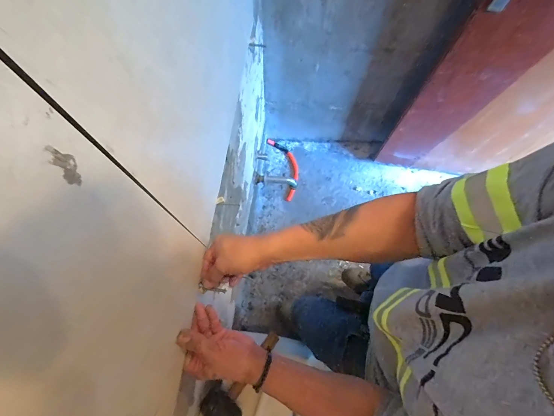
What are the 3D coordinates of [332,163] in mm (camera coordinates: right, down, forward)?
(327, -264, 1574)

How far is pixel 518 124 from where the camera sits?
1.130m

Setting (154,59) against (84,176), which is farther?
(154,59)

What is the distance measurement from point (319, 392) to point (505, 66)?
3.775 ft

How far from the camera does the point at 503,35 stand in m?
0.795

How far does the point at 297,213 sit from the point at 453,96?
888mm

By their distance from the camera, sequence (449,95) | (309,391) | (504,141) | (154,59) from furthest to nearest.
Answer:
(504,141)
(449,95)
(154,59)
(309,391)

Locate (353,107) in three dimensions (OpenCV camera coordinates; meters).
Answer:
(0.393, -0.516, 1.356)

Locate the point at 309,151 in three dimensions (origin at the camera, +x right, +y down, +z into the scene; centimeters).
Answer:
(19.6, -33.5, 158.0)

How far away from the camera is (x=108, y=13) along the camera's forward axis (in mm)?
664

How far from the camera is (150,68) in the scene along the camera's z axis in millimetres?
767

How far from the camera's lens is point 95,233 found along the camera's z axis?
186 millimetres

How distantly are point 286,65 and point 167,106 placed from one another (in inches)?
22.42

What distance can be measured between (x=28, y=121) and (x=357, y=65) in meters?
1.248

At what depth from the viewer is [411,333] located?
0.297 meters

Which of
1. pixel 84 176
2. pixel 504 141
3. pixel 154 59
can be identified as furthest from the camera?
pixel 504 141

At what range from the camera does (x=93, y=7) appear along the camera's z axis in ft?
2.141

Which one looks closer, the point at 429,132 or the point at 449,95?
the point at 449,95

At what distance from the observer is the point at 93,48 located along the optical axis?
71.5 centimetres

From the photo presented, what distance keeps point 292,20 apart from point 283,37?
0.238ft

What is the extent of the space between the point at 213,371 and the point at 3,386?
304 millimetres

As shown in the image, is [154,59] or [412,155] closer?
[154,59]

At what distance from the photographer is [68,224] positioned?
6.31 inches
